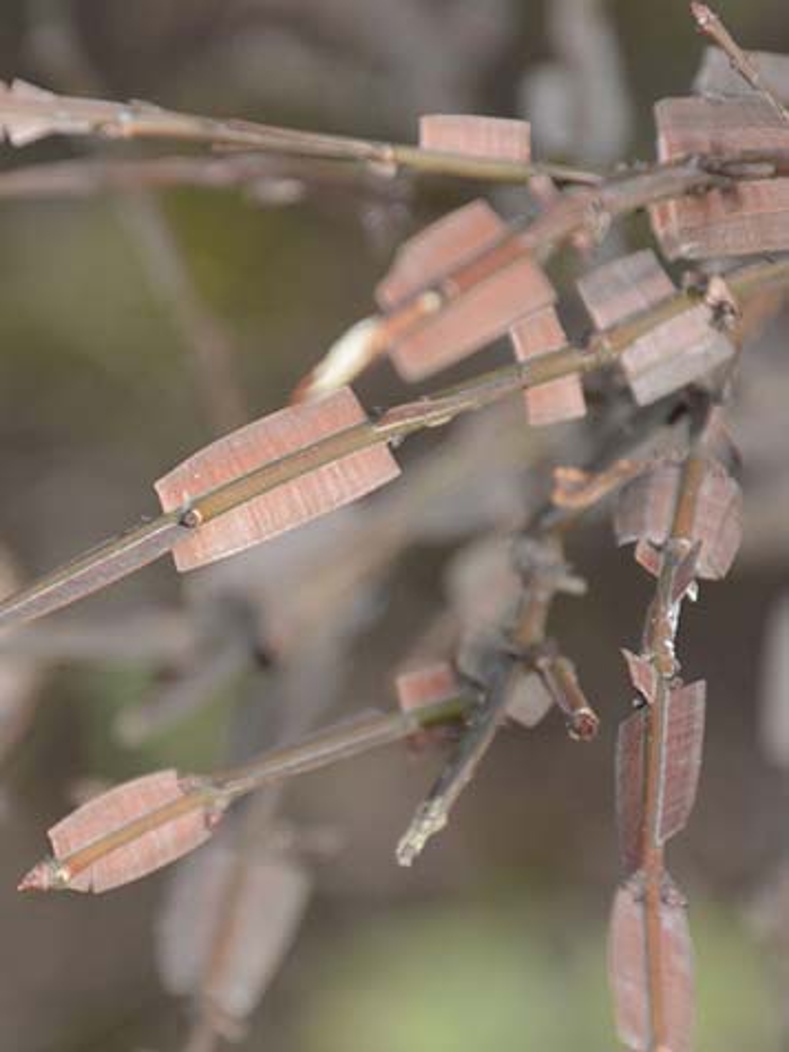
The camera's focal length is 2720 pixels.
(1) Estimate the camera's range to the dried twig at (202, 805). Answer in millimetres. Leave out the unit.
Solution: 288
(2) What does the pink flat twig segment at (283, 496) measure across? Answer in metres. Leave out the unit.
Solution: 0.011
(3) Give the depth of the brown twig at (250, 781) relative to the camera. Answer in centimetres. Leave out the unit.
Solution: 28.7
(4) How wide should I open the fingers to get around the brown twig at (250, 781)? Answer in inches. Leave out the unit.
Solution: 0.1
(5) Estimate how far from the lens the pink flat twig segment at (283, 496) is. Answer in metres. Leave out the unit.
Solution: 0.260
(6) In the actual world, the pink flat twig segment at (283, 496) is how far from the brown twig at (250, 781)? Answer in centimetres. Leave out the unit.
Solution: 4.0
